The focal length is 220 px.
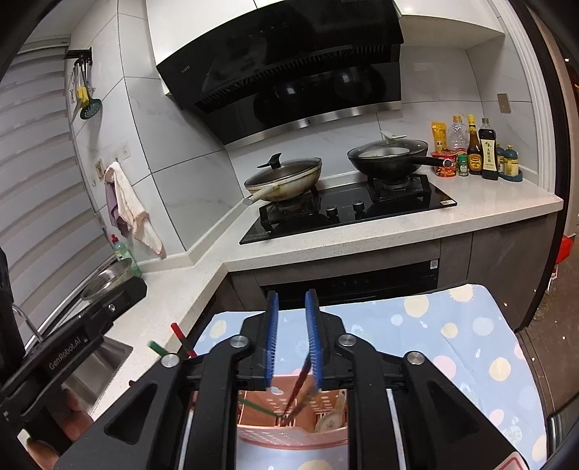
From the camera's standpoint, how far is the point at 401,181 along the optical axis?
2.454ft

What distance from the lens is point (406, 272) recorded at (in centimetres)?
61.1

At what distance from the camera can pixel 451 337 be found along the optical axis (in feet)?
0.956

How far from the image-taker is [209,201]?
2.972 ft

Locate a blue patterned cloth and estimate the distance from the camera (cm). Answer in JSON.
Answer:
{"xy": [452, 325], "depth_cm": 31.0}

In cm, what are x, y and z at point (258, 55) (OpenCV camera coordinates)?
(-11.2, -64.4, 56.1)

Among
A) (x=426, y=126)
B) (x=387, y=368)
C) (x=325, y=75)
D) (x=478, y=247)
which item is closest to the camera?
(x=387, y=368)

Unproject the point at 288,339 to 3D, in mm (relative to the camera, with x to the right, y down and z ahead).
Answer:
(-5, 193, 419)

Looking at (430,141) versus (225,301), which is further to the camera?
(430,141)

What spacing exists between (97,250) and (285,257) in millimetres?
857

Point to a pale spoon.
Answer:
(329, 419)

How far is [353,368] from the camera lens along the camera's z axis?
0.064 meters

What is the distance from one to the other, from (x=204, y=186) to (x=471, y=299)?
98.1 cm

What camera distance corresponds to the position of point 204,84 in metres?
0.640

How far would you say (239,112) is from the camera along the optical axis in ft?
2.823

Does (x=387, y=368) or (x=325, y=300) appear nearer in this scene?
(x=387, y=368)

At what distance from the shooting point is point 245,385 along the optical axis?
64 millimetres

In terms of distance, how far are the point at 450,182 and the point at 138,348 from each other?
1.189 metres

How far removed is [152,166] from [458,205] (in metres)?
0.996

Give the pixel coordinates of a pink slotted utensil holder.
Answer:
(289, 439)
